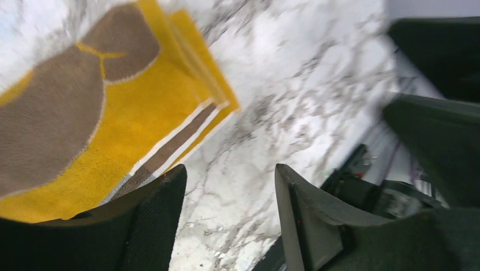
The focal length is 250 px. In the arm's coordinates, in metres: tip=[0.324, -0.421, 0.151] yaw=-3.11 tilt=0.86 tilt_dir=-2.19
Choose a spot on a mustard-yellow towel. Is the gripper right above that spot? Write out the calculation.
Mustard-yellow towel: at (115, 106)
Going straight down, the gripper lands at: (163, 134)
Gap right in the image ≈ -0.041 m
Gap up in the image ≈ 0.030 m
Image right, in the arm's axes = (cos(yaw), sin(yaw)) = (cos(-3.11), sin(-3.11)) = (-1.000, -0.032)
Image up, in the arm's axes = (-sin(yaw), cos(yaw)) = (0.032, -1.000)
Move = gap right · image right + gap up · image up = -0.041 · (-1.000, -0.032) + 0.030 · (0.032, -1.000) = (0.042, -0.029) m
Goal = tip + move = (0.324, -0.421) + (0.042, -0.029) = (0.366, -0.450) m
Length of the move = √(0.042² + (-0.029)²) = 0.051 m
Lined up (within 0.02 m)? 0.051 ≥ 0.02, so no
